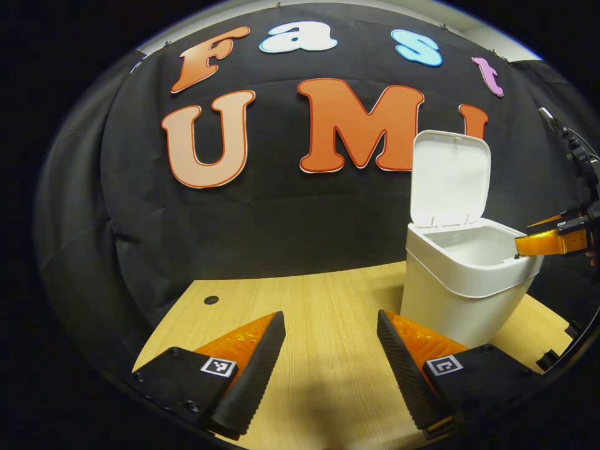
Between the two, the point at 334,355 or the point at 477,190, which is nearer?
the point at 477,190

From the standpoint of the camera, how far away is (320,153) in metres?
0.491

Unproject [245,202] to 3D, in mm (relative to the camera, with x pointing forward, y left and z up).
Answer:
(551, 154, 73)

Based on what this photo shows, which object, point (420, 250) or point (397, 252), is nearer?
point (420, 250)

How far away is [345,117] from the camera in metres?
0.442

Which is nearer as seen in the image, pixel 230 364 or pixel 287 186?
pixel 230 364

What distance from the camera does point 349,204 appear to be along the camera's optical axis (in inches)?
22.11

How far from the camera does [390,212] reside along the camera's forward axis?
575mm

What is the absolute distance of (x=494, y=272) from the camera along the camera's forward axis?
13.7 cm

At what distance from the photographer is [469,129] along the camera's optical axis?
408mm

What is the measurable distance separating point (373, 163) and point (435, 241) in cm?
30.6

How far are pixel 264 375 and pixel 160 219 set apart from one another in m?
0.652

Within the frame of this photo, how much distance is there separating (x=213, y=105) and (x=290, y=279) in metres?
0.675

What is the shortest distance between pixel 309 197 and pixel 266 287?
1.219 ft

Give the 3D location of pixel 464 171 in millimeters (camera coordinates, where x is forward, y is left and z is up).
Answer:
(262, -294, 116)

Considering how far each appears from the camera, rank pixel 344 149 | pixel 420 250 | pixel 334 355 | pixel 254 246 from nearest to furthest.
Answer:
1. pixel 420 250
2. pixel 334 355
3. pixel 344 149
4. pixel 254 246

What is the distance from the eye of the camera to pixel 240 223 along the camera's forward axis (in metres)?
0.582

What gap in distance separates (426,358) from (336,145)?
1.723ft

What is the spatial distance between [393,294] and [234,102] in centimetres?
77.8

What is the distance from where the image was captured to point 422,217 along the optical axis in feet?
1.028

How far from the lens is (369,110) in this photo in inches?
16.97

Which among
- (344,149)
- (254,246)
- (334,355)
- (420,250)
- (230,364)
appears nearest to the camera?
(230,364)

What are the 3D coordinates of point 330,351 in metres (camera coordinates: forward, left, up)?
(0.369, -0.057, -0.328)
